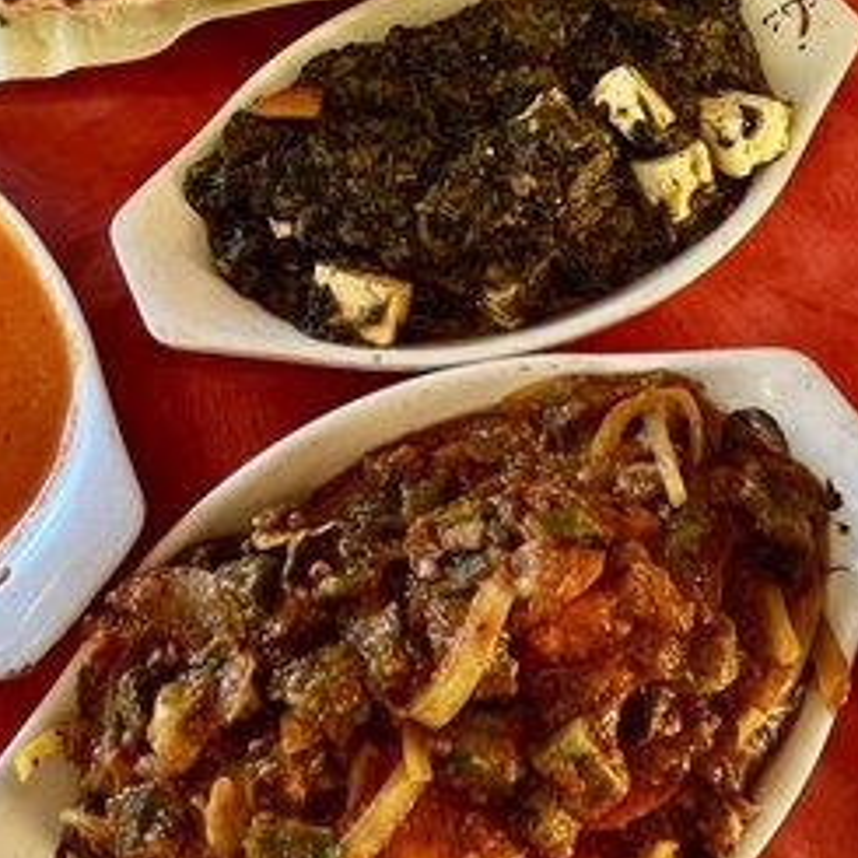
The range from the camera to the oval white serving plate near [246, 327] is 501 millimetres.
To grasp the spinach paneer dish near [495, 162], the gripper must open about 95 millimetres.
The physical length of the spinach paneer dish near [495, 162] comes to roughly 174 millimetres.
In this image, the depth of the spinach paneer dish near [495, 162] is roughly 514 millimetres.
